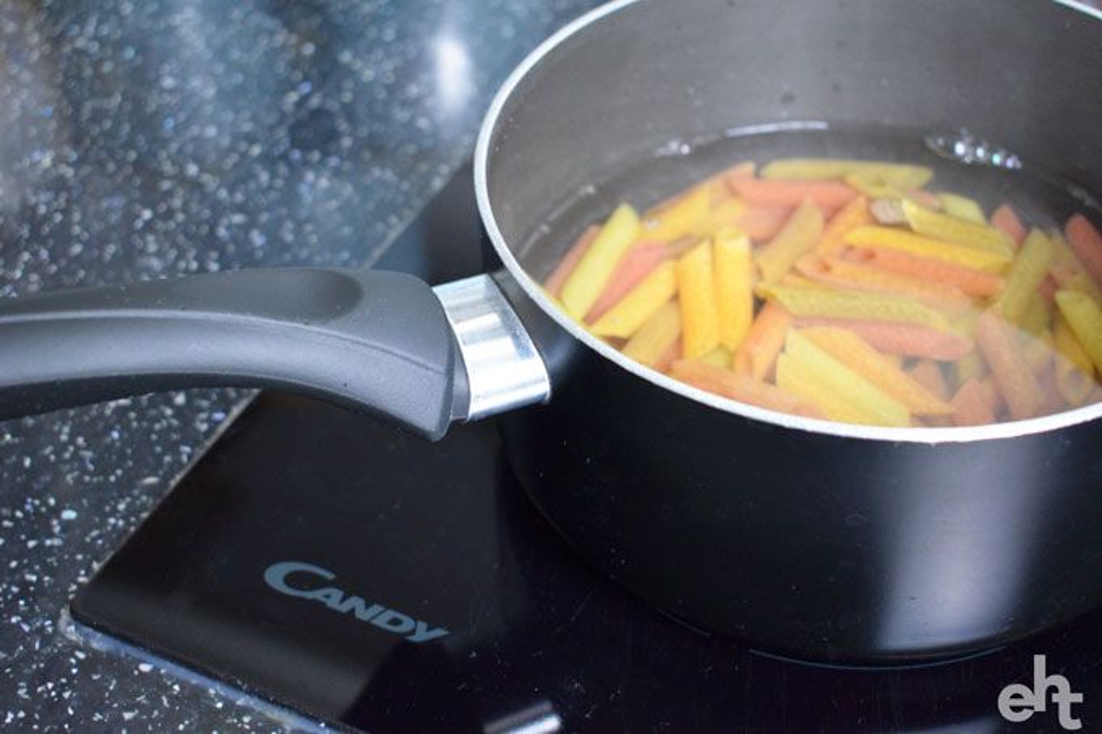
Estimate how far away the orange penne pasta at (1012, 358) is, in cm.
60.7
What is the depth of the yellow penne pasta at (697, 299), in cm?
62.4
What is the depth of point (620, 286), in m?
0.646
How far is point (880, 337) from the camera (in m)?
0.611
